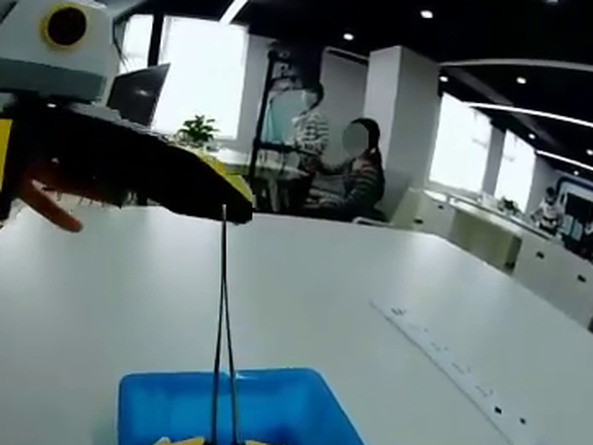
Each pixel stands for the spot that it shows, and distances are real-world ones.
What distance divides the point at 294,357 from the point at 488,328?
13.62 inches

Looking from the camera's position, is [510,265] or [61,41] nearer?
[61,41]

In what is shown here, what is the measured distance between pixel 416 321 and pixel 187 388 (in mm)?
345

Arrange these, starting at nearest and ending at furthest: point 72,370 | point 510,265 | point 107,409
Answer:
1. point 107,409
2. point 72,370
3. point 510,265

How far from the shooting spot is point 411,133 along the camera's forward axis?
4.195 meters

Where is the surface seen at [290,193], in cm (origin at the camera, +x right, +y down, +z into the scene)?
(-3.9, -21.4, 258.3)

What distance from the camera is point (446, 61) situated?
4080 millimetres

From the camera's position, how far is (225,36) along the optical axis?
13.387 ft

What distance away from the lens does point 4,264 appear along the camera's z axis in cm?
33.7

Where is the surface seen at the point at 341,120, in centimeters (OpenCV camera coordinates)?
(67.5, -146.4, 478.0)

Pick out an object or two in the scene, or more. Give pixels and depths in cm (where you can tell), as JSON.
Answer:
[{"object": "tweezers", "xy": [225, 328]}, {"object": "container", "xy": [292, 403], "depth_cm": 19.9}]

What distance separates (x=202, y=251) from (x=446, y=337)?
0.379m

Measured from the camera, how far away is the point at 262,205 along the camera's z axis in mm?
2462

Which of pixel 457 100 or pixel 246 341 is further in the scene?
pixel 457 100

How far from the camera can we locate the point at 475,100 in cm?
498.7

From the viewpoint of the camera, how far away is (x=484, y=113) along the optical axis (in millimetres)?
5229

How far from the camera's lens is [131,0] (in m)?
0.672

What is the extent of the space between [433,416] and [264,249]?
40.0cm
